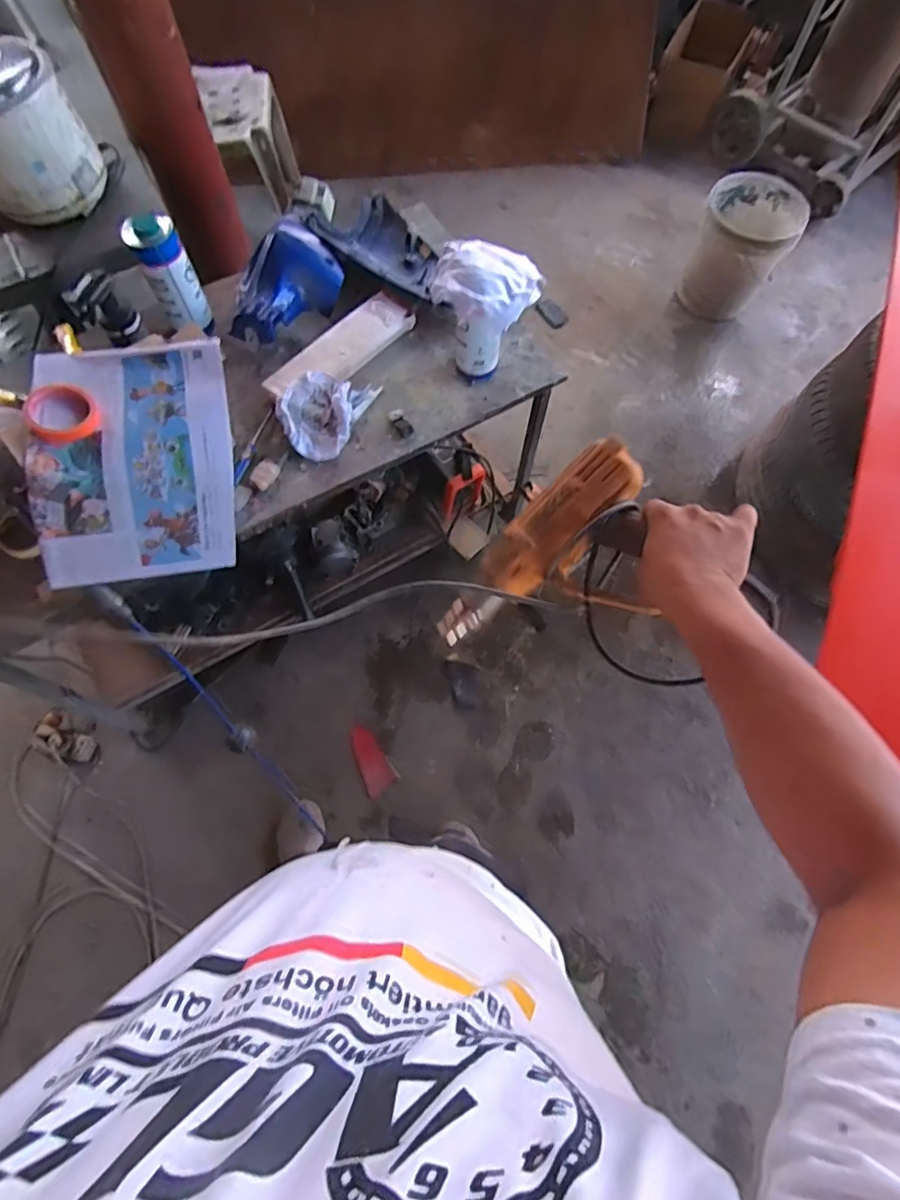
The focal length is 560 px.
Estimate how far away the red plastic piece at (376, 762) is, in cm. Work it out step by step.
Edge pixels: (356, 725), (382, 794)
True size ≈ 18.6 cm
Size in pixels = √((382 − 356)² + (794 − 725)²) = 74 px
Distance = focal length × true size ÷ size in pixels = 560 × 18.6 ÷ 74 = 140.8 cm
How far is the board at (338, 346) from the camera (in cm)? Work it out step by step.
Edge pixels: (275, 400), (399, 304)
True size ≈ 30.5 cm
Size in pixels = √((399 − 275)² + (400 − 304)²) = 157 px
Distance = focal length × true size ÷ size in pixels = 560 × 30.5 ÷ 157 = 108.8 cm
